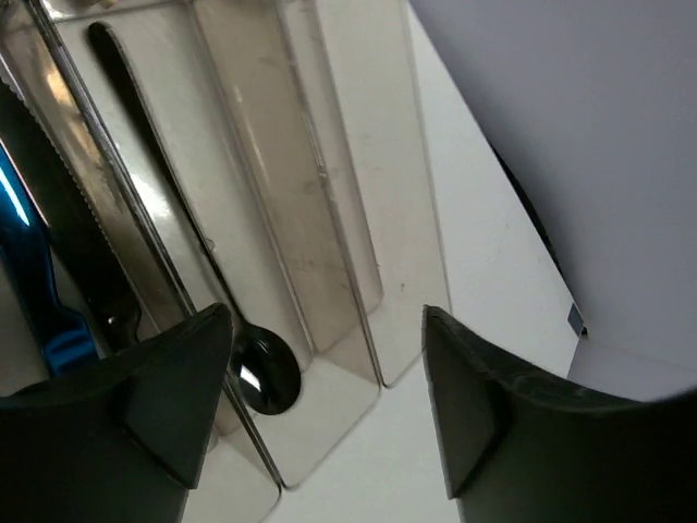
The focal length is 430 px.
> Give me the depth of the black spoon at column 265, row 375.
25.0 centimetres.
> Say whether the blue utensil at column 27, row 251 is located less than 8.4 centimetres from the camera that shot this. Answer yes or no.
No.
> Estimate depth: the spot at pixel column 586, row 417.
4.9 centimetres.
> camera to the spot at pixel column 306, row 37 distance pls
24.3 centimetres.
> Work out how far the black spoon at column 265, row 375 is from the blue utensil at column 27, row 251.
13.4 centimetres.
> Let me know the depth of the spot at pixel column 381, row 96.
29.4 centimetres.
